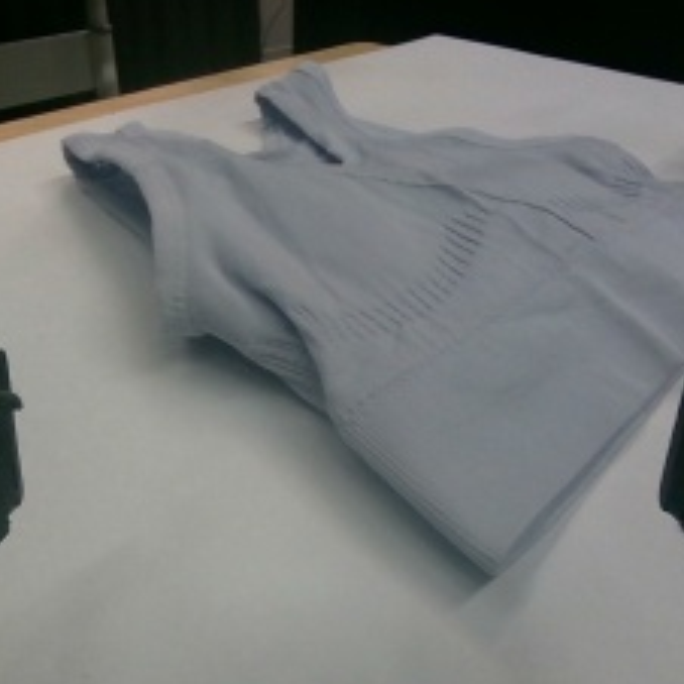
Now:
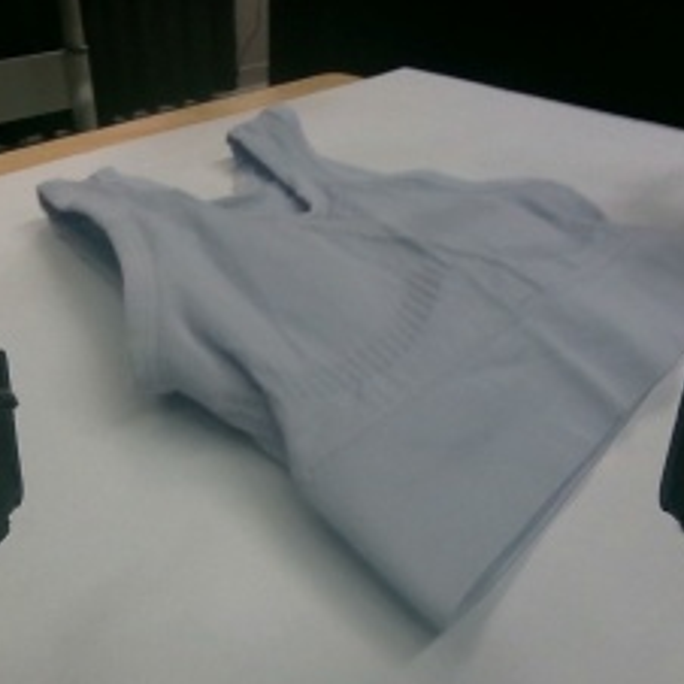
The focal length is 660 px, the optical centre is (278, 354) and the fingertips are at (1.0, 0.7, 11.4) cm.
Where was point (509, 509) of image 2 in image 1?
[561, 456]
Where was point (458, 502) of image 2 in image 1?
[507, 446]
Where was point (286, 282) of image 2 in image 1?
[320, 227]
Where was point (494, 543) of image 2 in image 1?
[546, 489]
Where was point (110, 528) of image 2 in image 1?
[137, 474]
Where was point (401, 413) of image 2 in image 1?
[444, 355]
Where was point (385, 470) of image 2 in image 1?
[429, 412]
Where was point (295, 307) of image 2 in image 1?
[330, 250]
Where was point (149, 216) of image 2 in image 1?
[179, 162]
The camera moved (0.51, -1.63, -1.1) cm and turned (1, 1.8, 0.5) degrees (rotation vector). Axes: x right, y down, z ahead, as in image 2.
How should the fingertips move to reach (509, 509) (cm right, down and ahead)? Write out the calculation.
Match in image 1: (561, 456)
Lens distortion: small
Without the rotation = (561, 456) rotated by (-1, -1.8, -0.5) degrees = (538, 464)
Disparity in y = 464 − 509 = -45 px
Pixels from centre = 464 − 354 = 110 px
Depth = (focal length × move down − pixels from centre × move ahead) / disparity = (660 × (-1.63) − 110 × (-1.1)) / (-45) = (-1075.8 − (-121)) / (-45) = -954.8 / (-45) = 21.2 cm
Right of the camera = (x − centre x) × depth / focal length = (509 − 278) × 21.2 / 660 = 7.4 cm
Down from the camera = (y − centre y) × depth / focal length = (509 − 354) × 21.2 / 660 = 5.0 cm
From the fingertips = (right, down, depth) − fingertips = (7.4, 5.0, 21.2) − (1.0, 0.7, 11.4) = (6.4, 4.3, 9.8) cm
Between the fingers? no
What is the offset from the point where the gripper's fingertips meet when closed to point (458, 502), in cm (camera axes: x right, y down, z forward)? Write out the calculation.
Match in image 1: (507, 446)
Lens distortion: small
Without the rotation = (507, 446) rotated by (-1, -1.8, -0.5) degrees = (485, 455)
Disparity in y = 455 − 502 = -47 px
Pixels from centre = 455 − 354 = 101 px
Depth = (focal length × move down − pixels from centre × move ahead) / disparity = (660 × (-1.63) − 101 × (-1.1)) / (-47) = (-1075.8 − (-111.1)) / (-47) = -964.7 / (-47) = 20.5 cm
Right of the camera = (x − centre x) × depth / focal length = (458 − 278) × 20.5 / 660 = 5.6 cm
Down from the camera = (y − centre y) × depth / focal length = (502 − 354) × 20.5 / 660 = 4.6 cm
From the fingertips = (right, down, depth) − fingertips = (5.6, 4.6, 20.5) − (1.0, 0.7, 11.4) = (4.6, 3.9, 9.1) cm
Between the fingers? no
